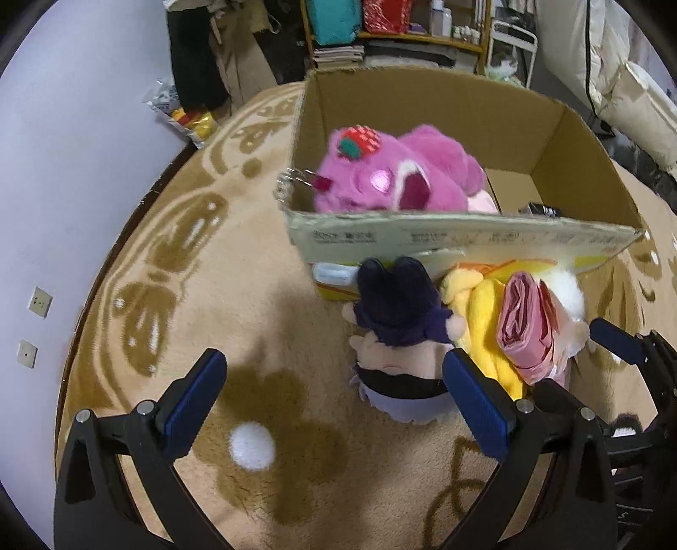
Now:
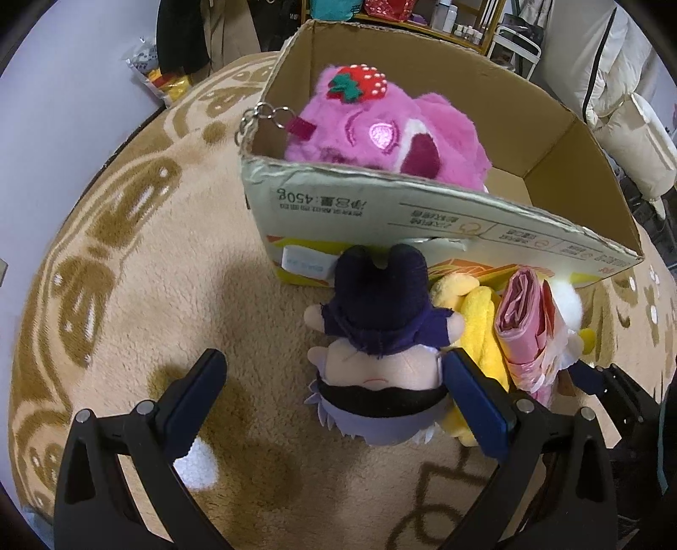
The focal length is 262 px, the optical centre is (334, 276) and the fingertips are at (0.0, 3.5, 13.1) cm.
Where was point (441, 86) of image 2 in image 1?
[434, 110]
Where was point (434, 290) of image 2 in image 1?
[442, 287]
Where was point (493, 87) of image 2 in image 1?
[483, 100]
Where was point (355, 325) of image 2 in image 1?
[376, 322]
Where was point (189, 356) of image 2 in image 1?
[250, 354]
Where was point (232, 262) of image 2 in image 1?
[282, 275]
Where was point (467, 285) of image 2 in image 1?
[472, 279]
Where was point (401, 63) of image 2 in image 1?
[398, 97]
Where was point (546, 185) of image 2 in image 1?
[552, 177]
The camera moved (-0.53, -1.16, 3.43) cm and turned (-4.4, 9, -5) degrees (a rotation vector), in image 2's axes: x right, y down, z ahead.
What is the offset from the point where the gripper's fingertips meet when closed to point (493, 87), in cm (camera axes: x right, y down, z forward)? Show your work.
Match in image 1: (483, 100)
Lens distortion: too large to triangulate
Estimated depth ≈ 12.9 cm
Right of the camera ≈ 11.9 cm
Down from the camera ≈ -14.1 cm
Offset = (right, down, depth) - fingertips = (11.9, -14.1, 12.9) - (0.0, 3.5, 13.1) = (11.9, -17.6, -0.2) cm
Would the fingertips close on that exact spot? no
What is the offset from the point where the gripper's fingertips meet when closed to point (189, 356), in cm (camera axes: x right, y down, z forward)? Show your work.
Match in image 1: (250, 354)
Lens distortion: too large to triangulate
Estimated depth ≈ 13.9 cm
Right of the camera ≈ -9.0 cm
Down from the camera ≈ 5.0 cm
Offset = (right, down, depth) - fingertips = (-9.0, 5.0, 13.9) - (0.0, 3.5, 13.1) = (-9.0, 1.5, 0.8) cm
Would the fingertips close on that exact spot? no
